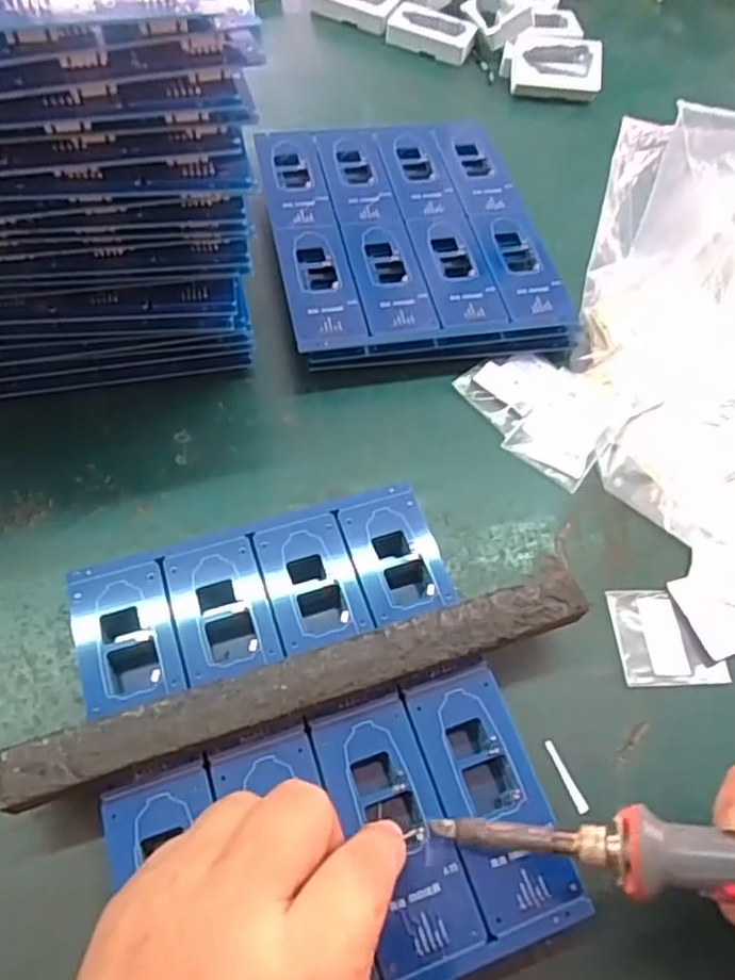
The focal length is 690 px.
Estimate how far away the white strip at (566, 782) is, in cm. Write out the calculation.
Edge pixels: (547, 739), (585, 814)
True size ≈ 3.6 cm
Size in the image = √((585 − 547)² + (814 − 739)²) = 84 px
Depth = focal length × true size / size in the image = 690 × 3.6 / 84 = 29.6 cm
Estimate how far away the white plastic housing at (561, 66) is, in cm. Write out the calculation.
Edge pixels: (510, 69), (602, 69)
True size ≈ 7.3 cm
Size in the image = 602 − 510 = 92 px
Depth = focal length × true size / size in the image = 690 × 7.3 / 92 = 54.8 cm
